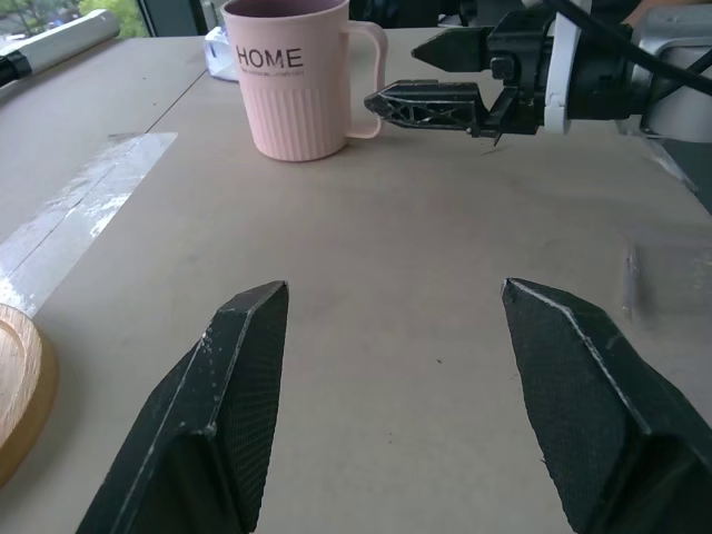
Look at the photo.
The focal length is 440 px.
Compute the depth of the surface at 21,373 in camera coordinates. Reply in plain English. -> Seen from the camera, the surface at 21,373 lies at a depth of 187 mm.
Say the depth of the mug at pixel 294,82. Reply in plain English. -> The distance from the camera to the mug at pixel 294,82 is 286 mm.
Find the real distance, not the image one, between the mug at pixel 294,82 and the surface at 240,45. Reply in plain English. -> The actual distance between the mug at pixel 294,82 and the surface at 240,45 is close to 40 mm.
Tell me the distance from the viewpoint to the surface at 81,319. Reply in plain English. -> From the viewpoint of this photo, the surface at 81,319 is 232 mm away.
The surface at 240,45: more than 700 mm from the lens or not? (Y/N) -> N
